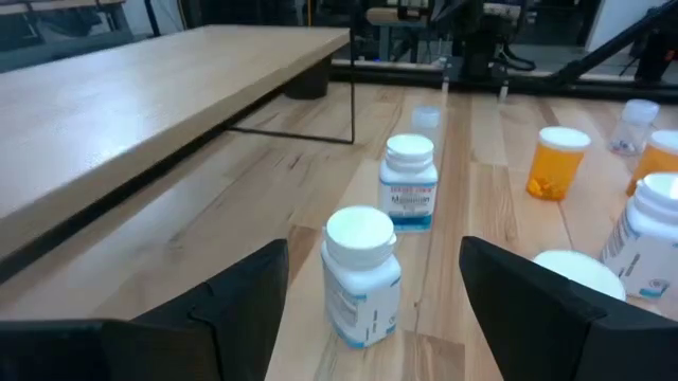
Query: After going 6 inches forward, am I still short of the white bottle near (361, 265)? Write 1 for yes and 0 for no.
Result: 0
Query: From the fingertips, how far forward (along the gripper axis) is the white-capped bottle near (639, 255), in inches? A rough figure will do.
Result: Around 4 inches forward.
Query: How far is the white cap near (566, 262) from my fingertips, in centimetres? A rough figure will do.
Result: roughly 15 centimetres
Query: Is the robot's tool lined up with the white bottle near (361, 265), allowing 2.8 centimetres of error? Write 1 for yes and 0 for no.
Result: 0
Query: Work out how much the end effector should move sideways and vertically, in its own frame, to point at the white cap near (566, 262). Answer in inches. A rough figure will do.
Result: Shift 5 inches right and 2 inches down.
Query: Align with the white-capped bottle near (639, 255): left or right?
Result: I'm going with right.
